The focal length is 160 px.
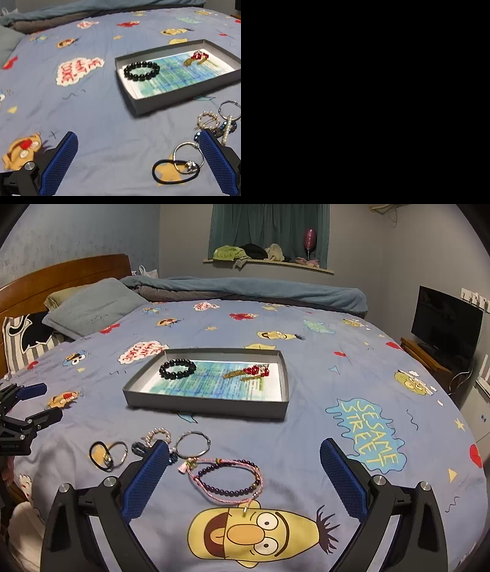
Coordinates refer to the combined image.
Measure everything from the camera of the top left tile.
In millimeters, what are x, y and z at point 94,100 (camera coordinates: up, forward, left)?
(-5, 331, 55)

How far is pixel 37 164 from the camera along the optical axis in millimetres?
73

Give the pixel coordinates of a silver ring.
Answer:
(200, 163)

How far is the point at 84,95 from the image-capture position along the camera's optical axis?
0.347 metres

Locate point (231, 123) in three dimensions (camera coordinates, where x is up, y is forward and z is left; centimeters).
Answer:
(-4.6, 20.7, -18.0)

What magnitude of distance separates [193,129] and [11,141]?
35.2cm

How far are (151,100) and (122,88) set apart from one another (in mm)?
104

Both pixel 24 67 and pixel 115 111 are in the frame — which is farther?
pixel 24 67

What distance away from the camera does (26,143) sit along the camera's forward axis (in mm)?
253

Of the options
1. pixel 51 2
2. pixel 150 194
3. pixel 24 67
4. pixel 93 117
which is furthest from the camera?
pixel 51 2

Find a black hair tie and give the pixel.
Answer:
(159, 175)

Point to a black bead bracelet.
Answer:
(141, 71)

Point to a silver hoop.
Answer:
[230,113]

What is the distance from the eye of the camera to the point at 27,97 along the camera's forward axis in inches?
14.58

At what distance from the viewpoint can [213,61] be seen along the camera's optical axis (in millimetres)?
370

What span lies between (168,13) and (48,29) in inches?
34.31

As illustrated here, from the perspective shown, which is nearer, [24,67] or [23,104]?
[23,104]

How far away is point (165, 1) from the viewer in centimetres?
104.3

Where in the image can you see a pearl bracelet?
(208, 119)

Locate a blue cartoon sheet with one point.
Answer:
[101,124]

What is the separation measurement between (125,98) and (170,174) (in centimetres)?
18.3

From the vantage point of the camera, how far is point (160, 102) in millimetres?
267

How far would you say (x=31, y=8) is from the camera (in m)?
1.782
